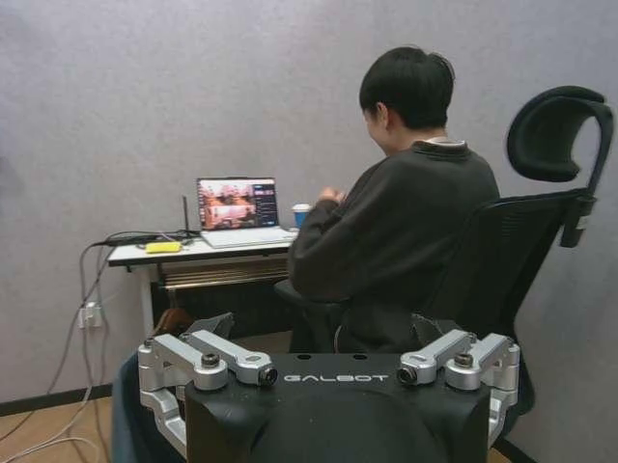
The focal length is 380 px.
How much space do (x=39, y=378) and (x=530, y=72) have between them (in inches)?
87.61

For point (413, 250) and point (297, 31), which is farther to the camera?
point (297, 31)

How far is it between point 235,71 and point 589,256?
155.7 cm

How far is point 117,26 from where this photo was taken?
1571mm

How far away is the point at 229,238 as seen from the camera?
57.97 inches

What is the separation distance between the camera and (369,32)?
195.9 centimetres

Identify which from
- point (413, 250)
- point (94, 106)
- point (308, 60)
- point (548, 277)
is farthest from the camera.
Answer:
point (308, 60)

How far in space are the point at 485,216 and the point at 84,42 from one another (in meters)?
1.71

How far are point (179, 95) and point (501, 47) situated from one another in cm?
129.5

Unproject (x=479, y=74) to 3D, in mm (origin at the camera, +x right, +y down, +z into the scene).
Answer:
(627, -565, 1331)

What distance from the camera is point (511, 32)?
3.932 feet

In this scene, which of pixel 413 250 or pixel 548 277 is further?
pixel 548 277

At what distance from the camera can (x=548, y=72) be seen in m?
1.09

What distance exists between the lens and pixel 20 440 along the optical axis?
145.2 cm

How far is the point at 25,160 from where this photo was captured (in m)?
1.52

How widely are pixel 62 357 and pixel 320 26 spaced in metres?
1.97

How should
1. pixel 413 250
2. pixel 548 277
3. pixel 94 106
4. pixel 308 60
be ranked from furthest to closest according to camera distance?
pixel 308 60
pixel 94 106
pixel 548 277
pixel 413 250

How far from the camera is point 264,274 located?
4.629ft

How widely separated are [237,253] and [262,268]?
6.24 inches

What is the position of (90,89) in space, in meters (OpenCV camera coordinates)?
(-0.891, -0.603, 1.566)

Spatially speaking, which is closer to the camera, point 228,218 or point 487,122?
point 487,122

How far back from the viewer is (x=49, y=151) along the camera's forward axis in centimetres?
154.5

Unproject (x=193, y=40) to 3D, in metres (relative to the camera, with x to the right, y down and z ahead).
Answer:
(-0.491, -0.862, 1.679)
